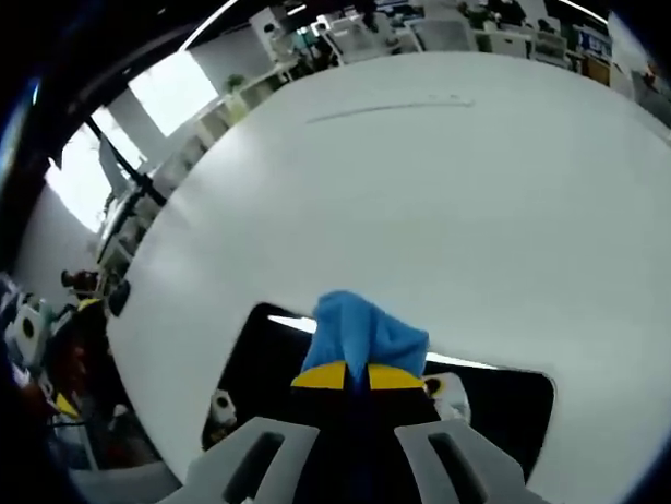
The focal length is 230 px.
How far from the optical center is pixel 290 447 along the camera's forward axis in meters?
0.045

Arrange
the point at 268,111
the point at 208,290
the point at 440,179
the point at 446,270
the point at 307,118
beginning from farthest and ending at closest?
the point at 268,111 → the point at 307,118 → the point at 208,290 → the point at 440,179 → the point at 446,270

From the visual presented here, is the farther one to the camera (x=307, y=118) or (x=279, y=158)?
(x=307, y=118)

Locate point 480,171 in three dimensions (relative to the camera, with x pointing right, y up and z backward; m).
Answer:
(0.140, 0.079, -0.182)

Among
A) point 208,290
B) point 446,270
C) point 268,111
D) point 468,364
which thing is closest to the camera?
point 468,364

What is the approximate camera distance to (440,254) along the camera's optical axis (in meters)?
0.155

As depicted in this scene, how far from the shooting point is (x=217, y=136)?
3.509 m

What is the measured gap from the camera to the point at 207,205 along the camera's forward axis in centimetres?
35.9

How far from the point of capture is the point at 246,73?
126.43 inches

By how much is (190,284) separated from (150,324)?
11.6cm

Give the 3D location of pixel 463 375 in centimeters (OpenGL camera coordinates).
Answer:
(7.1, -6.9, -10.1)

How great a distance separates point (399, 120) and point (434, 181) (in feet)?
0.497

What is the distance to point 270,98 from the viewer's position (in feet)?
2.558

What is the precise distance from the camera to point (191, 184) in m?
0.498

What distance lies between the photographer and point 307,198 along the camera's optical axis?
24.9 centimetres

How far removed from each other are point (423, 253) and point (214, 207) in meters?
0.329

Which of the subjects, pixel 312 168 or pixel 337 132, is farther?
pixel 337 132

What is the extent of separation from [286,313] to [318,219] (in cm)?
9.6

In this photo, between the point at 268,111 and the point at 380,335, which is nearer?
the point at 380,335

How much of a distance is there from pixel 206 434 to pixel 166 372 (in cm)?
10.7

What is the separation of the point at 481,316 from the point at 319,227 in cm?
15.7

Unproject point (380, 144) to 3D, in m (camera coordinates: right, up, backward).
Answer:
(0.054, 0.134, -0.260)

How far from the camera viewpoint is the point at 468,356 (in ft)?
0.359
